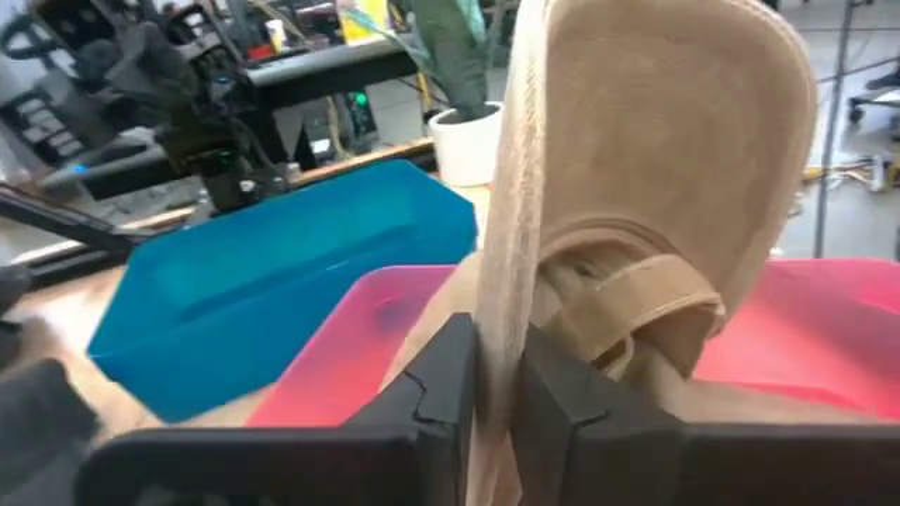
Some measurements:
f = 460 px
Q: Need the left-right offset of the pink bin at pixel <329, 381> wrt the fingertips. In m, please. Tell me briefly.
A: Approximately 0.068 metres to the left.
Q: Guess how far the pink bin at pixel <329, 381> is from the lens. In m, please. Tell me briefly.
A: Roughly 0.224 metres from the viewpoint.
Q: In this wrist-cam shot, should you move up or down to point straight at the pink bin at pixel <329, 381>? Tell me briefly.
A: It has to go down to point at the pink bin at pixel <329, 381>.
